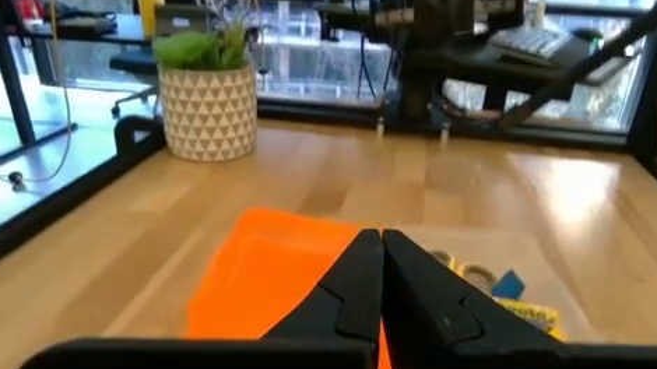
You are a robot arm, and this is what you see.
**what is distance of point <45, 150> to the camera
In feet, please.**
9.5 ft

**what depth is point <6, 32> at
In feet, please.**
7.2 ft

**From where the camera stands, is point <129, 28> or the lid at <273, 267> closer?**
The lid at <273, 267>

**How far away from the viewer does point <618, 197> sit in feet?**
1.9 ft

